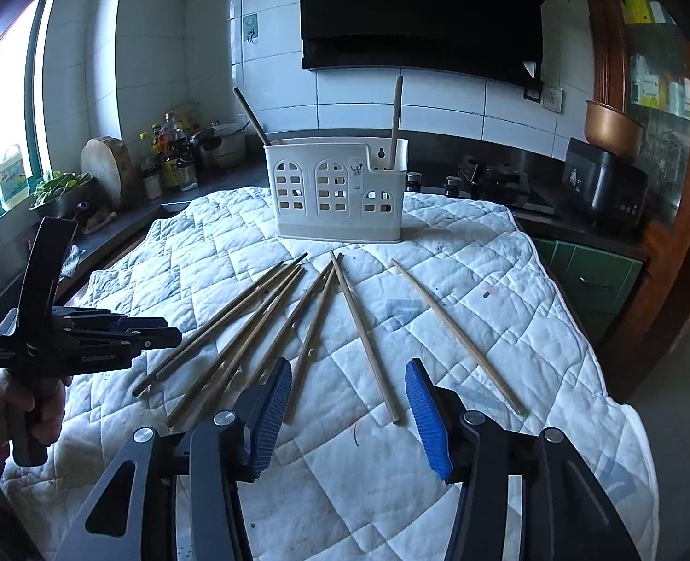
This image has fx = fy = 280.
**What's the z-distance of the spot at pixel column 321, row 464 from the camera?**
Approx. 15.8 centimeters.

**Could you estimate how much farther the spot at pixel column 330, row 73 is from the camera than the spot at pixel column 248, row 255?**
Approx. 51.5 centimeters.

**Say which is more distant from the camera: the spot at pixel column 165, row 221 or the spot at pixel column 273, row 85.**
The spot at pixel column 273, row 85.

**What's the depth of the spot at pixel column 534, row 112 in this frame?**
Approx. 79.0 centimeters.

